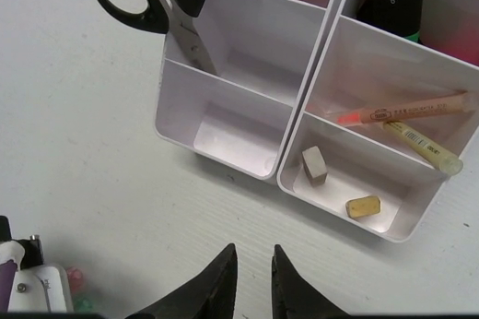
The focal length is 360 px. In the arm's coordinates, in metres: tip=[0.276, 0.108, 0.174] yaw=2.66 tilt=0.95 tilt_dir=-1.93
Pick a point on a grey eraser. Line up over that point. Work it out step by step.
Grey eraser: at (315, 166)
Spot straight below the gripper: (292, 241)
Offset right in the picture ≈ 0.021 m
Offset up in the picture ≈ 0.054 m
Picture right, in the arm's axes = (cos(yaw), sin(yaw)) = (cos(2.66), sin(2.66)) = (-0.886, 0.463)
Picture up, in the arm's axes = (-sin(yaw), cos(yaw)) = (-0.463, -0.886)
Move = offset right × picture right + offset up × picture up = 0.021 × (-0.886, 0.463) + 0.054 × (-0.463, -0.886) = (-0.044, -0.038) m
Target = tip + move = (0.276, 0.108) + (-0.044, -0.038) = (0.232, 0.070) m
Length of the move = √((-0.044)² + (-0.038)²) = 0.058 m
Lined up already (within 0.02 m)? 0.058 ≥ 0.02, so no
